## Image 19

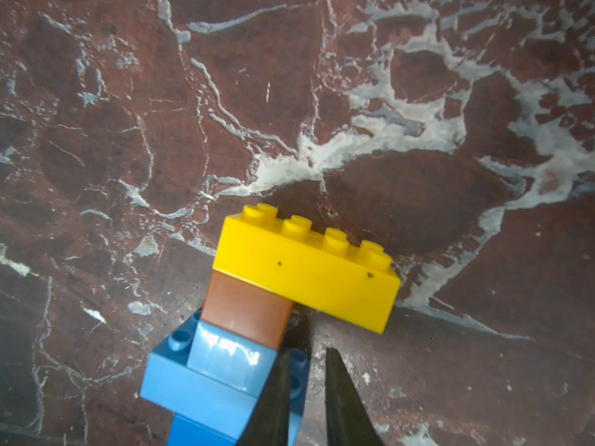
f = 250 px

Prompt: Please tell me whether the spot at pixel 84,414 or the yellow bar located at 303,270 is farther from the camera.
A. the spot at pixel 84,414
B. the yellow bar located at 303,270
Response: A.

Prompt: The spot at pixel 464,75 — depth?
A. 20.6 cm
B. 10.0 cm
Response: B.

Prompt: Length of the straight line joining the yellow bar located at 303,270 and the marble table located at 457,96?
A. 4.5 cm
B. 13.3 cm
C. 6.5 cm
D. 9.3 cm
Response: D.

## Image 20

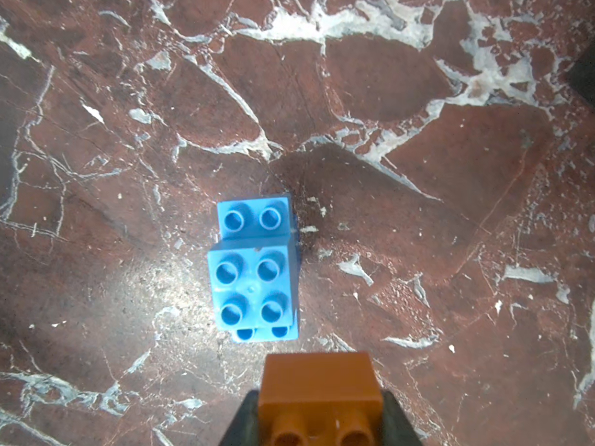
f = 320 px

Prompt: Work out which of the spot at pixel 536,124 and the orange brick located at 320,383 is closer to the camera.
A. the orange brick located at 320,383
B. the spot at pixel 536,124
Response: A.

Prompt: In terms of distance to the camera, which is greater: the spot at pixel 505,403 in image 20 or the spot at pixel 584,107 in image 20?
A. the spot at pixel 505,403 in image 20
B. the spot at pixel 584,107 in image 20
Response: A.

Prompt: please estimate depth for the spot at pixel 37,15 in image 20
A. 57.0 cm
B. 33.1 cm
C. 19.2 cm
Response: C.

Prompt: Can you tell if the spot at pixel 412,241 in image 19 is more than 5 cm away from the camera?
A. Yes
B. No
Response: A.

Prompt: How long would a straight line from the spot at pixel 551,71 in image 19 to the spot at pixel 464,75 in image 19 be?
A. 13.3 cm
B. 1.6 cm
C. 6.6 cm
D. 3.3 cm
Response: D.

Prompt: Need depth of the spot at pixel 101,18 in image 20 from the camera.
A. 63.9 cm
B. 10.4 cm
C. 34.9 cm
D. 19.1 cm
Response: D.

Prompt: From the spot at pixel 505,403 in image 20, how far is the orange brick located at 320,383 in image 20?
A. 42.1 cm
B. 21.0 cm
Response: B.

